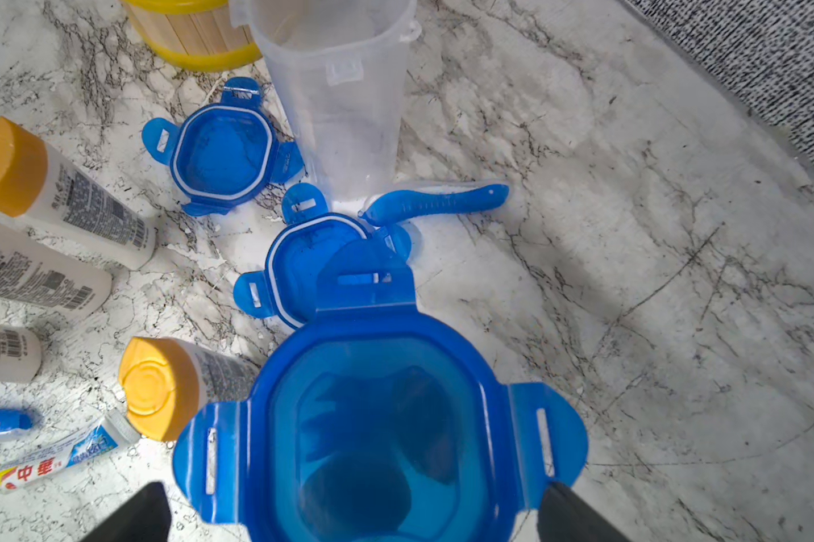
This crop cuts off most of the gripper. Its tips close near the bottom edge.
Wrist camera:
Input: What is the distance that the fingertips are from the blue clip lid at [277, 290]?
Output: 19.6 centimeters
Input: For alignment with the white bottle at [27, 181], is a left correction of the hand required? Return a boolean.
Output: true
Input: Give the along-axis distance from the fingertip plane to the white bottle at [27, 181].
Output: 12.9 centimeters
